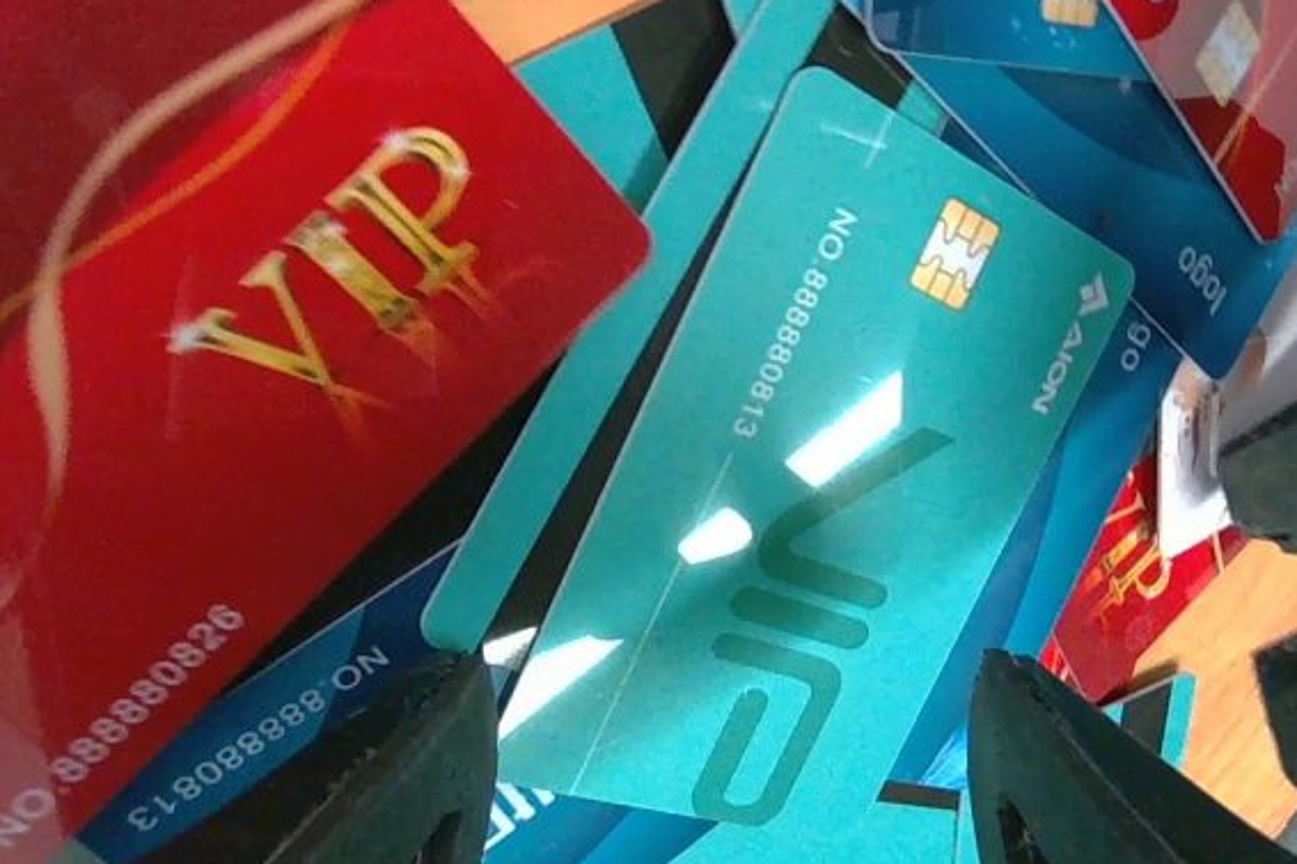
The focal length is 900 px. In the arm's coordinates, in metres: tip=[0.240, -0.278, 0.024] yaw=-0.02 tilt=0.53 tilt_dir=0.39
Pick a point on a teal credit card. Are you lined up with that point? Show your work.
Teal credit card: pixel (887, 344)
Spot straight below the gripper: (690, 656)
Error right in the picture ≈ 0.024 m
Error up in the picture ≈ 0.035 m
Picture right, in the arm's axes = (cos(yaw), sin(yaw)) = (cos(-0.02), sin(-0.02)) = (1.000, -0.020)
Picture up, in the arm's axes = (-sin(yaw), cos(yaw)) = (0.020, 1.000)
Move = error right × picture right + error up × picture up = 0.024 × (1.000, -0.020) + 0.035 × (0.020, 1.000) = (0.025, 0.035) m
Target = tip + move = (0.240, -0.278) + (0.025, 0.035) = (0.265, -0.243) m
Length of the move = √(0.025² + 0.035²) = 0.043 m
Lined up (within 0.02 m)? 0.043 ≥ 0.02, so no
